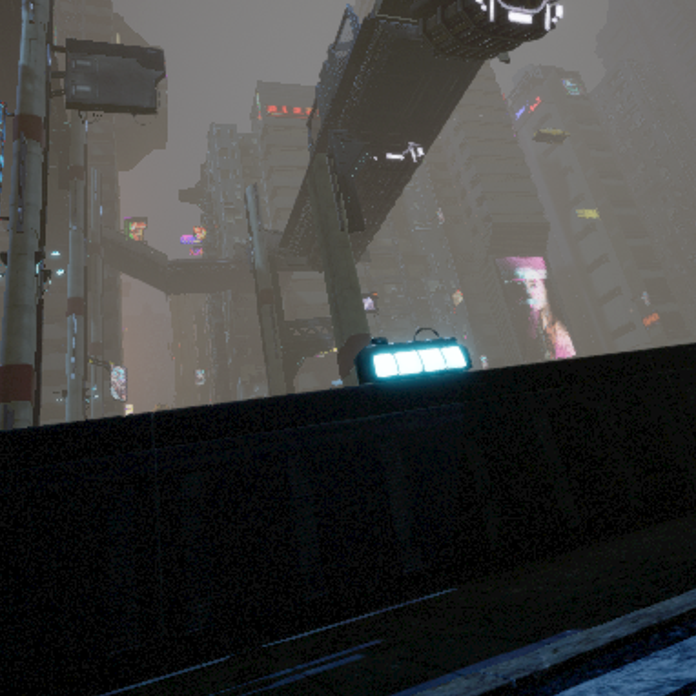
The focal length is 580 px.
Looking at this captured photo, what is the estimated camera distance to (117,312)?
202ft

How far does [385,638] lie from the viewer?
12.9 ft

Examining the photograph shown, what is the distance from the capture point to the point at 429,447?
19.7 ft

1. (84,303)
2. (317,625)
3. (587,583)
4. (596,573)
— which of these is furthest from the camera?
(84,303)

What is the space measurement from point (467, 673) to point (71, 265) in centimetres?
3681

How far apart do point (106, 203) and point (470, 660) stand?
68.1 meters

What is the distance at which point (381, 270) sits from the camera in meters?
73.6

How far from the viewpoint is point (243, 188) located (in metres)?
67.4

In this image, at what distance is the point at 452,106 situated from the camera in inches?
972

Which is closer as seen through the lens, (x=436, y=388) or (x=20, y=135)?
(x=436, y=388)

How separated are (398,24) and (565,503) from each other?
20.2 meters

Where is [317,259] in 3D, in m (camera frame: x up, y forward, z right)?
(5.51, 35.07, -1.72)

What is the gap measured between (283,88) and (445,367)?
244 ft

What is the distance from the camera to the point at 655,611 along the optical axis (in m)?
2.64

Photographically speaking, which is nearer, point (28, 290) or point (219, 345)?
point (28, 290)

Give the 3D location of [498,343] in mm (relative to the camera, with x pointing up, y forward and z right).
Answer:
(912, 74141, 19511)

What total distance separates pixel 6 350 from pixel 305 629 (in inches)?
629

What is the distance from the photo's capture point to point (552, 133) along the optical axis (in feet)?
199

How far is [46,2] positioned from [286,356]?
22219 mm

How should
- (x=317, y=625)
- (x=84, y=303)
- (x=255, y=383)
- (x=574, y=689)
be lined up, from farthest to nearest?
(x=255, y=383) > (x=84, y=303) > (x=317, y=625) > (x=574, y=689)

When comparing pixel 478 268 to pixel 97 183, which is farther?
pixel 478 268

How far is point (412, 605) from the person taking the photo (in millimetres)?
5125

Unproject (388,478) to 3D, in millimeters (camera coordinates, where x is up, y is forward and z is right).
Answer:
(-1197, 5785, 417)
